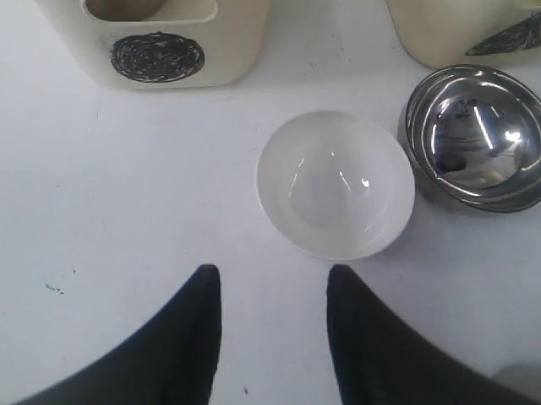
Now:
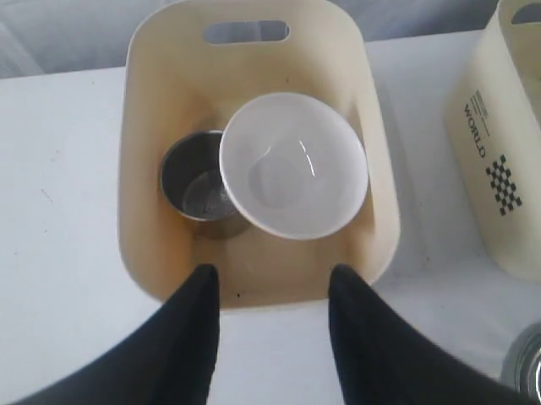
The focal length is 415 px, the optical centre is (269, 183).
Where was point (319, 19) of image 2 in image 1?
out of view
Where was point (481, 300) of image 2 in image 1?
[391, 84]
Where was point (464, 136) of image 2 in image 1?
out of view
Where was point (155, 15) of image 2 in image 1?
out of view
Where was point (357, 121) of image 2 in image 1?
out of view
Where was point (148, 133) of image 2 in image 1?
out of view
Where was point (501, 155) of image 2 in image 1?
out of view
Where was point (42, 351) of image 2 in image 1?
out of view
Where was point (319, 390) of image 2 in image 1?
[227, 155]
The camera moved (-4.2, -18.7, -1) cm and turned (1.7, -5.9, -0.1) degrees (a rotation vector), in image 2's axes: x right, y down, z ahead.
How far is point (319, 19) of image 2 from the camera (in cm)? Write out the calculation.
In image 1: out of view, so can't triangulate
Depth: about 34.7 cm
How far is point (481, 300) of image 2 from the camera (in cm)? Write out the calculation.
In image 1: (391, 84)
Lens distortion: small
With the camera's turn undone = (391, 84) rotated by (-1.7, 5.9, 0.1) degrees = (438, 94)
Parallax in y = 94 - 300 = -206 px
Pixels from centre = 94 - 183 = -89 px
Depth = (focal length * move down - pixels from centre * move ahead) / parallax = (415 * (-18.7) - (-89) * (-1)) / (-206) = (-7760.5 - 89) / (-206) = -7849.5 / (-206) = 38.1 cm
